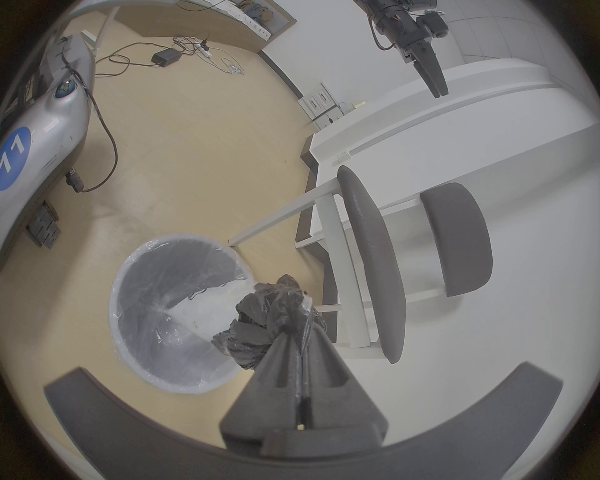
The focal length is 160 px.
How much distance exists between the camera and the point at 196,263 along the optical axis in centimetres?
25.7

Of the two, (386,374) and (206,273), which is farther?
(386,374)

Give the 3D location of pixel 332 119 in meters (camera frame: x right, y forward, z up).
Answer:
(0.477, 2.059, 1.823)

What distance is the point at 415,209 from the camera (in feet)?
1.762

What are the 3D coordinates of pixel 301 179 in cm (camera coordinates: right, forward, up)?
(0.6, 113.2, 44.5)

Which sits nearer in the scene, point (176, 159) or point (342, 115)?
point (176, 159)

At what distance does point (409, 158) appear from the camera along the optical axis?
0.644 meters

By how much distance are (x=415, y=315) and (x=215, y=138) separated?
3.749 feet

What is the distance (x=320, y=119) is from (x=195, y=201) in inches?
95.88

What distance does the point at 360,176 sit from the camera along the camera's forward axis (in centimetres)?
81.9

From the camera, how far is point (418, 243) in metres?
0.680

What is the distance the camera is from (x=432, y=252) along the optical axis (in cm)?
61.7

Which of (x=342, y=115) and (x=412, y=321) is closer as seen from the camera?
(x=412, y=321)

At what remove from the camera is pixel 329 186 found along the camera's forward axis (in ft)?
1.039

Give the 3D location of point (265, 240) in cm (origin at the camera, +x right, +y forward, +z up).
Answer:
(-14.6, 67.6, 0.2)

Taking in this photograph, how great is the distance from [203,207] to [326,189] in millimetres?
412

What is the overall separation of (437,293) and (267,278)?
0.638 meters

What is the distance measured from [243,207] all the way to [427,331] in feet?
2.896

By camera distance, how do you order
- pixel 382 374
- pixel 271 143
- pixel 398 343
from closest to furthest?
1. pixel 398 343
2. pixel 382 374
3. pixel 271 143

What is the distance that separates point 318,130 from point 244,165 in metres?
2.082

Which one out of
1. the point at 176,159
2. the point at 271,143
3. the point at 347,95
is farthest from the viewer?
the point at 347,95

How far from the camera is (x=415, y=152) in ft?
2.088

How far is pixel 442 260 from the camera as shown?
43.7 cm
